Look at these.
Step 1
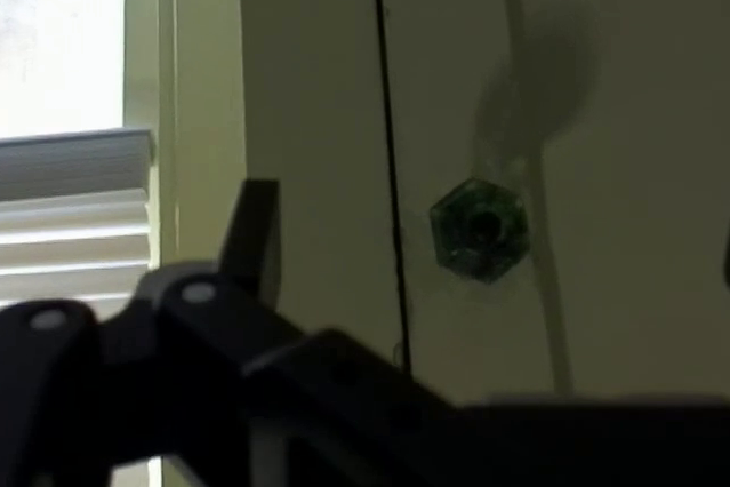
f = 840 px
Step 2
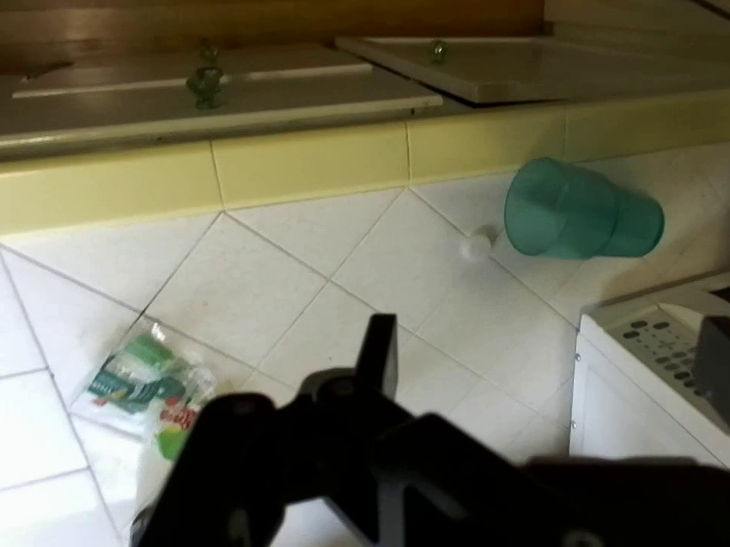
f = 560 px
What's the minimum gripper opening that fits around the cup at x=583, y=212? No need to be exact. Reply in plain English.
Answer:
The breadth of the cup at x=583, y=212 is about 8 centimetres.
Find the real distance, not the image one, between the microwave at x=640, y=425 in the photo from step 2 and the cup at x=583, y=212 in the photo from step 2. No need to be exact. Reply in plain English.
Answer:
Measured in 3D, the distance from the microwave at x=640, y=425 in the photo from step 2 to the cup at x=583, y=212 in the photo from step 2 is 23 centimetres.
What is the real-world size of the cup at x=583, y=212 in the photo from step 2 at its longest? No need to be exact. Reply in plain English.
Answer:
The longest measurement of the cup at x=583, y=212 in the photo from step 2 is around 15 centimetres.
